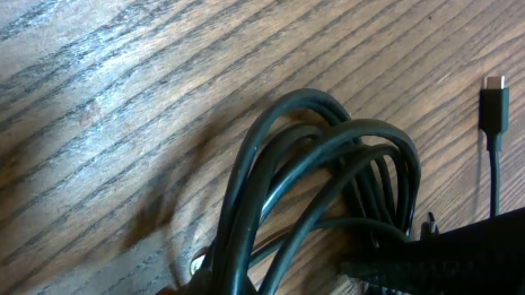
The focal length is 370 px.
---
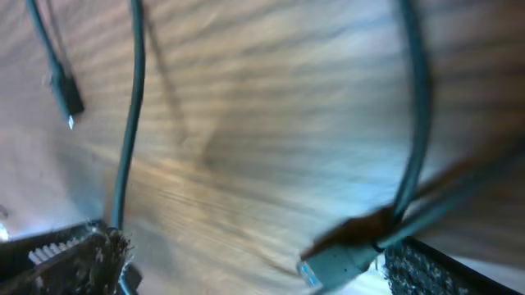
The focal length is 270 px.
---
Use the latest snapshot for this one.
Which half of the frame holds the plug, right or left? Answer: Left.
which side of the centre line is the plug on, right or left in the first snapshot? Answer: Right.
